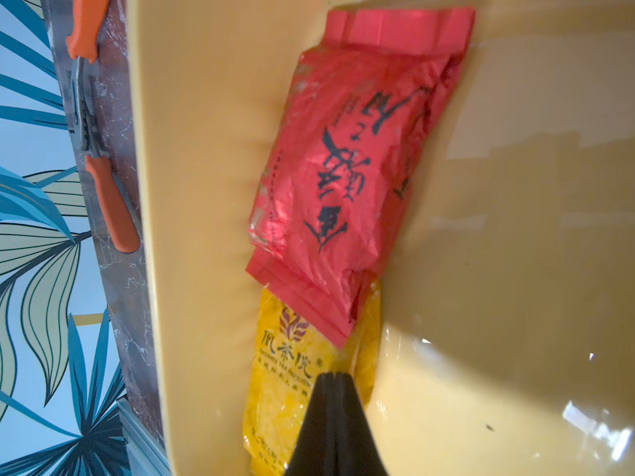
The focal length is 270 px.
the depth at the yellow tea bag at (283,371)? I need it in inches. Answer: Relative to the camera, the yellow tea bag at (283,371) sits at a depth of 4.4 in.
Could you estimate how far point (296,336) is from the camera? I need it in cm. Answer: From where the picture was taken, point (296,336) is about 10.7 cm away.
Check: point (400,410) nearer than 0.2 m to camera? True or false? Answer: True
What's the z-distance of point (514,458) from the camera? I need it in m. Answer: Point (514,458) appears at a camera distance of 0.093 m.
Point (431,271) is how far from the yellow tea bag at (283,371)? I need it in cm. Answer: The 3D distance between the yellow tea bag at (283,371) and point (431,271) comes to 7.0 cm.
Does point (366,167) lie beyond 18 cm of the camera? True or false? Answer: False
